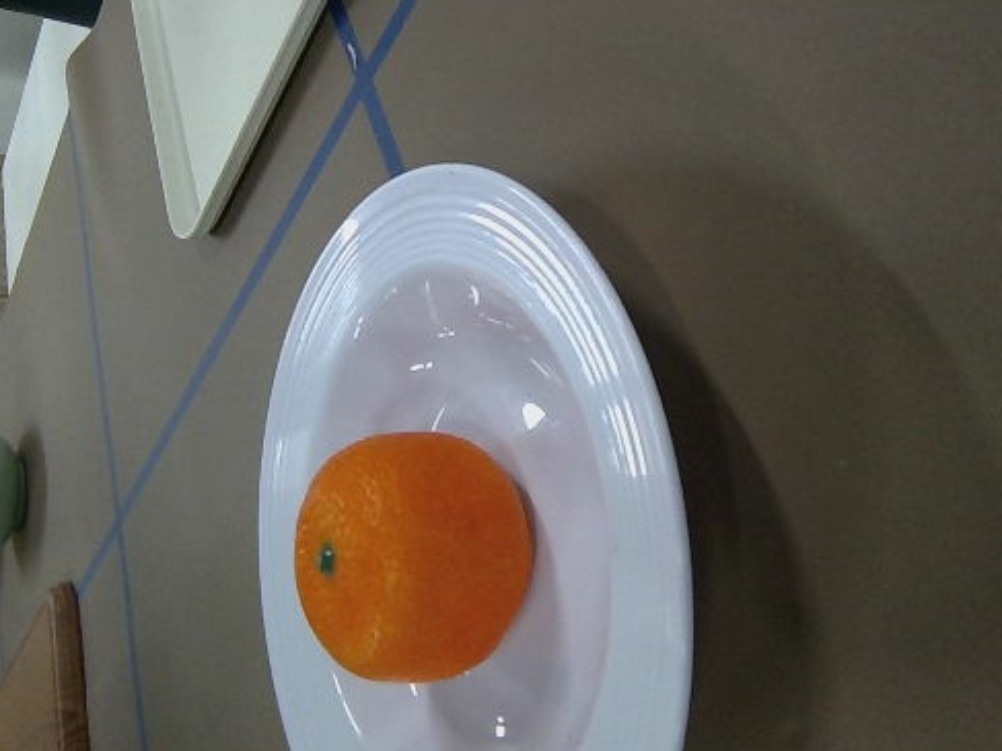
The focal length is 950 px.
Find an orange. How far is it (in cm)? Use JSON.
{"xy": [412, 562], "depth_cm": 25.2}
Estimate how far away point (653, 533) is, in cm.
20.8
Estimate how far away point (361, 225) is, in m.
0.319
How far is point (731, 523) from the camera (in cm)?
23.4
